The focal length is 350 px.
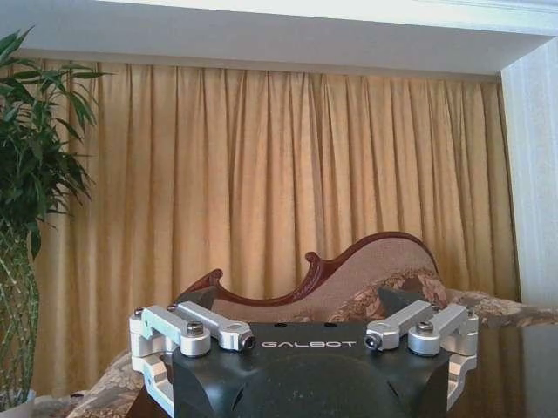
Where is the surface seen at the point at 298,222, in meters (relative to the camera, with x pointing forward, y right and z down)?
(2.565, 0.133, 0.068)

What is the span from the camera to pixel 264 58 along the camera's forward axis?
2346mm

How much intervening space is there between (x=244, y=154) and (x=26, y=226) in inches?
55.93

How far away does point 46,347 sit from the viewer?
220.5 cm

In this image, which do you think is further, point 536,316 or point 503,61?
point 503,61

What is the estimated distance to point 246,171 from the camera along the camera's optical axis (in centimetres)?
255.9

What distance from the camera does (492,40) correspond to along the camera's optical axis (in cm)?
213.0

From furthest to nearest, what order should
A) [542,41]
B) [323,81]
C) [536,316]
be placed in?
[323,81]
[542,41]
[536,316]

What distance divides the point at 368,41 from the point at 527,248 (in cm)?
174.7

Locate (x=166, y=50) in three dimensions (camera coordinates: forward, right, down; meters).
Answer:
(2.194, -0.737, -1.052)

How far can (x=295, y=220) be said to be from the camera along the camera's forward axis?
101.14 inches

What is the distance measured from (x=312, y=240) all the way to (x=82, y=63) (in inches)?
80.46

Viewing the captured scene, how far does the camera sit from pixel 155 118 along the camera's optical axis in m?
2.455

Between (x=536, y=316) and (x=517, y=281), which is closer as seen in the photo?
(x=536, y=316)

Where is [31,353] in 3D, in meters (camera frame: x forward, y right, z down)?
(1.678, -1.228, 0.691)

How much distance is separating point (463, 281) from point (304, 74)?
205.0cm

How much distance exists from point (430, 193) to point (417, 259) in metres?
0.931

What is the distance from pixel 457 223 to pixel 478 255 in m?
0.354

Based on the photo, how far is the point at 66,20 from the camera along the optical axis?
6.094 ft

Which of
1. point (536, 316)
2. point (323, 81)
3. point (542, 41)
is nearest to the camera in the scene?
point (536, 316)

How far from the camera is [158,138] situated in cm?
244.9

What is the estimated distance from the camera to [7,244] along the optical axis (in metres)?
1.625

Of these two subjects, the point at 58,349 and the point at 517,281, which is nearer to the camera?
the point at 58,349
